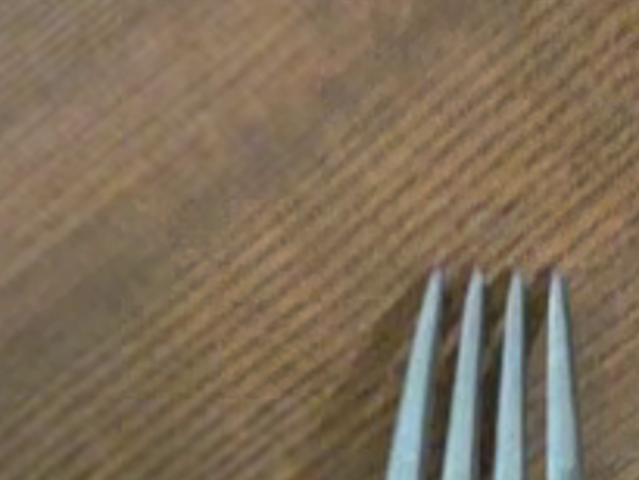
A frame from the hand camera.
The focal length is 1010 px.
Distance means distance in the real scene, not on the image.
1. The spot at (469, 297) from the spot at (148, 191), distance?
About 1.9 inches
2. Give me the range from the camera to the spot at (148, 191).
About 6.0 inches
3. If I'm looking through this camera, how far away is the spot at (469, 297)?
About 5.5 inches
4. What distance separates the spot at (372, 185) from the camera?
About 5.8 inches
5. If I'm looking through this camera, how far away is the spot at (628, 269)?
About 5.4 inches
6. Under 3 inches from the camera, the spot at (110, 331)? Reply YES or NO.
NO
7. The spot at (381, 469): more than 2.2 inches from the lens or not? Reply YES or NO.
YES
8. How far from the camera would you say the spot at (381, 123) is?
About 5.8 inches
